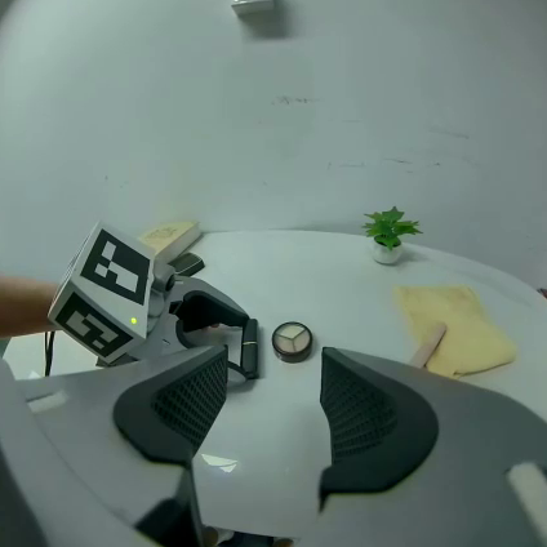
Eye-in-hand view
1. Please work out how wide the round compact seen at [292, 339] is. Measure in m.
Approximately 0.047 metres
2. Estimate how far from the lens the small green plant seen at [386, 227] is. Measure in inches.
Approximately 12.8 inches
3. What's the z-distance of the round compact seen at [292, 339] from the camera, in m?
Approximately 0.226 metres
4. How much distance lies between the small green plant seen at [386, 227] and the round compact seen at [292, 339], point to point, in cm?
Approximately 25.8 centimetres
